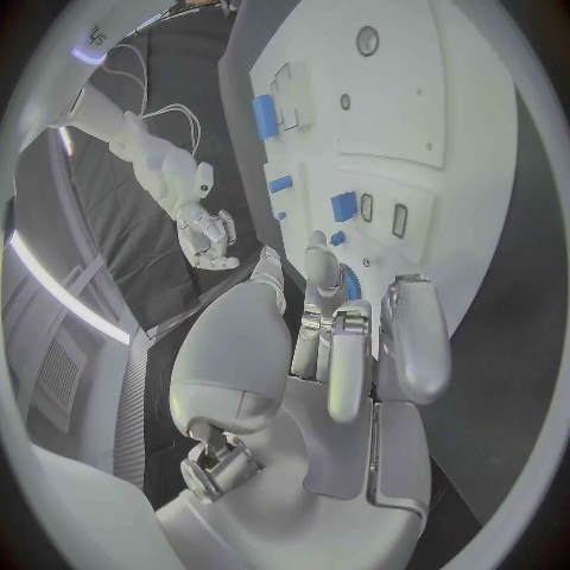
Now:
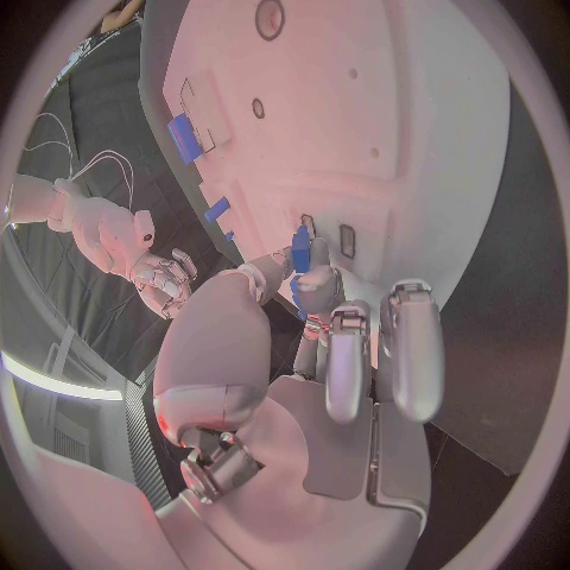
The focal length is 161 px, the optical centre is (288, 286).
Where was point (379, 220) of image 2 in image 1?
[428, 201]
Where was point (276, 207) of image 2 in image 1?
[339, 188]
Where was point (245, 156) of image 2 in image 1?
[321, 140]
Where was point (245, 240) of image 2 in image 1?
[295, 222]
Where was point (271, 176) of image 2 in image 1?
[341, 160]
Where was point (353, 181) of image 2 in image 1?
[410, 169]
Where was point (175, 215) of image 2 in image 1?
[224, 196]
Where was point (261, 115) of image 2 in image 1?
[347, 108]
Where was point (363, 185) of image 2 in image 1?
[418, 173]
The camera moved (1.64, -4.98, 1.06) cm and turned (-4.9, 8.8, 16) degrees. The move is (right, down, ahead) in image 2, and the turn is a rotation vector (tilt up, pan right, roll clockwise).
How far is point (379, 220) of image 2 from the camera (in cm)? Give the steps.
Match in image 1: (428, 201)
Lens distortion: too large to triangulate
Depth: about 8.2 cm
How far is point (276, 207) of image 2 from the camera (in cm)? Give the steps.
Match in image 1: (339, 188)
Lens distortion: too large to triangulate
Depth: about 15.2 cm
